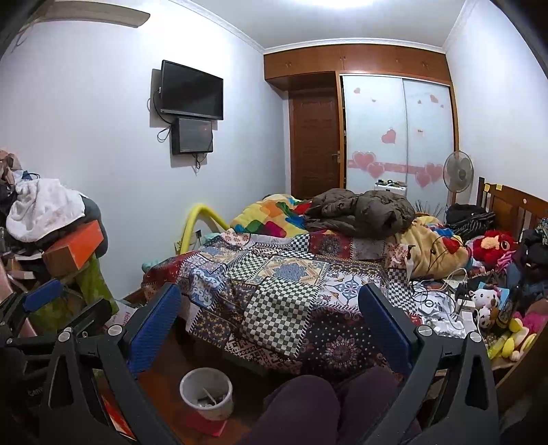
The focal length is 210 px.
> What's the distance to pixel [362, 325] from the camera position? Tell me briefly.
The depth of pixel [362, 325] is 500 mm.
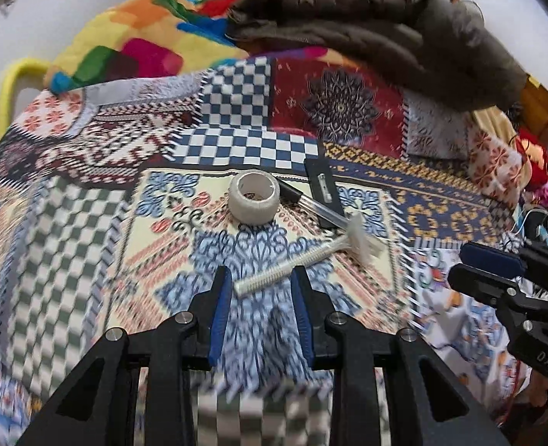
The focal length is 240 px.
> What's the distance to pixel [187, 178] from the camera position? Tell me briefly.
The depth of pixel [187, 178] is 201 mm.
